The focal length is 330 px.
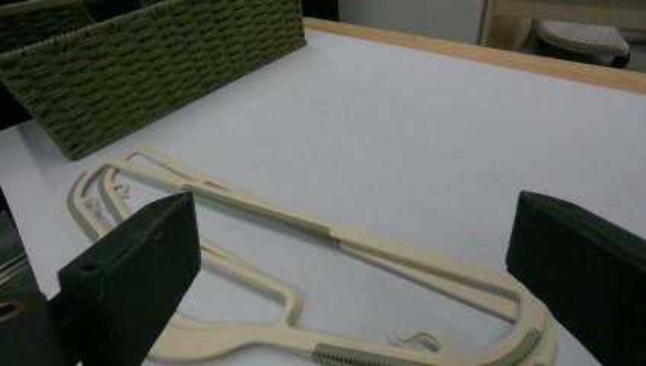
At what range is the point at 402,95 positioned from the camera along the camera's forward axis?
15.16 inches

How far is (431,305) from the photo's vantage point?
19.9 centimetres

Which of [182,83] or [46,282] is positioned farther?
[182,83]

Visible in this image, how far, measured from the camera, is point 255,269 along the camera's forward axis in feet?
0.776

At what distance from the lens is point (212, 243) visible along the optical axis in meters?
0.260

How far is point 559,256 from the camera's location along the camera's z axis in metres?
0.076

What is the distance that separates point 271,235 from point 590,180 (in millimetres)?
249

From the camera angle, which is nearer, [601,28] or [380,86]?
[380,86]

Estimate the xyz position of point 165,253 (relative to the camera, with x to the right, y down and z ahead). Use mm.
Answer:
(-36, 16, 76)

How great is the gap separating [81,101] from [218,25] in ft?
0.609

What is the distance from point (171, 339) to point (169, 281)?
15.9 cm

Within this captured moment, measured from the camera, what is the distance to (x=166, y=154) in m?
0.362

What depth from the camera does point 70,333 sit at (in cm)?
5.7

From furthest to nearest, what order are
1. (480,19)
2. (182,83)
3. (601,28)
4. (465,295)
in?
(601,28), (480,19), (182,83), (465,295)

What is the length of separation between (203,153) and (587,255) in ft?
1.121

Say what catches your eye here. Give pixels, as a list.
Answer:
- hangers [343, 235]

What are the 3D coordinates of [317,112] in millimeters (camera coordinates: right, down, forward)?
(-5, -82, 383)

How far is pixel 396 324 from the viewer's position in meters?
0.194
